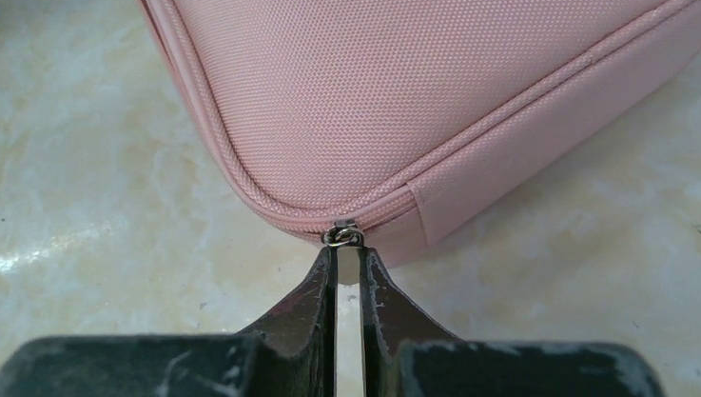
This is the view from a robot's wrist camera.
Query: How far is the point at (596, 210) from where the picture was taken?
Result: 0.203 m
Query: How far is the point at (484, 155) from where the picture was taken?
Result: 0.135 m
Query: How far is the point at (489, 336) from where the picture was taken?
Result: 0.199 m
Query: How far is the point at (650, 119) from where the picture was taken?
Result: 0.209 m
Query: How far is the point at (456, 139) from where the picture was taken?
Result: 0.131 m
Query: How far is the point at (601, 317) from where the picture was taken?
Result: 0.190 m
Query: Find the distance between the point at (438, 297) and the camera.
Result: 0.210 m
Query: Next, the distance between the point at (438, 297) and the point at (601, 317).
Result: 0.077 m
